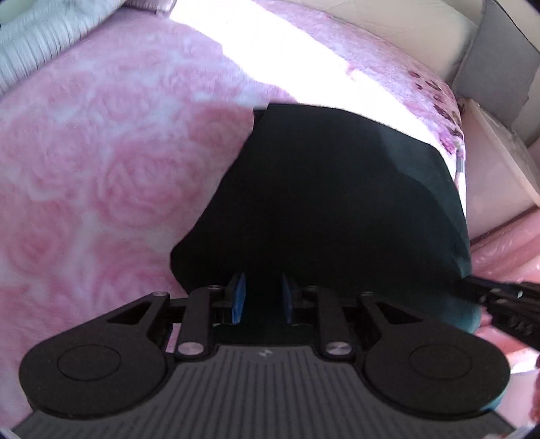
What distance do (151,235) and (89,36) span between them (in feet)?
2.012

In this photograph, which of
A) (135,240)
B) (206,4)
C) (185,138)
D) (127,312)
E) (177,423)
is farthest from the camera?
(206,4)

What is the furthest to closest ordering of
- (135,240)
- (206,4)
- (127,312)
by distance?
(206,4), (135,240), (127,312)

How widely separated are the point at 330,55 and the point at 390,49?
30.0cm

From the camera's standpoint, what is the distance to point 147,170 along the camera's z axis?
25.3 cm

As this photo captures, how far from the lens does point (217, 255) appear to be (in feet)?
0.535

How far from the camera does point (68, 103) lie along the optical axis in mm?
282

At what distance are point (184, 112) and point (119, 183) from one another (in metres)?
0.133

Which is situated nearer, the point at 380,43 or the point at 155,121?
the point at 155,121

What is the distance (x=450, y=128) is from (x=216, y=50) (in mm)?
520

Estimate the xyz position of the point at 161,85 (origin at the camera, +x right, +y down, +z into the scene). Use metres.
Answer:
(-0.162, -0.200, 0.330)

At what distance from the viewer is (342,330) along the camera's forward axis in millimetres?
70

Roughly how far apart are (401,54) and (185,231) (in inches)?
31.63

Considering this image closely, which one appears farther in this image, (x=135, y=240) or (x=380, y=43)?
(x=380, y=43)

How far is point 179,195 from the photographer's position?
245 millimetres

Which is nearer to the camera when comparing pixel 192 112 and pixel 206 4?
pixel 192 112

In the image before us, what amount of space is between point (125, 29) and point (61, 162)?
45.5cm

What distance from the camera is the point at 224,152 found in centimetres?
28.4

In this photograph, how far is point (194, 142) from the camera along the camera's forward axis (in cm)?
28.3

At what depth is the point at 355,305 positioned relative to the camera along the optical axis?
0.298 ft

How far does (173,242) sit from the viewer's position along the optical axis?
221mm

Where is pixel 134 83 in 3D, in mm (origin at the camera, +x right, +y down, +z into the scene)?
(-212, -211, 324)

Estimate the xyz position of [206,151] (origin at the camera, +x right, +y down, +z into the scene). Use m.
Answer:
(-0.070, -0.074, 0.280)
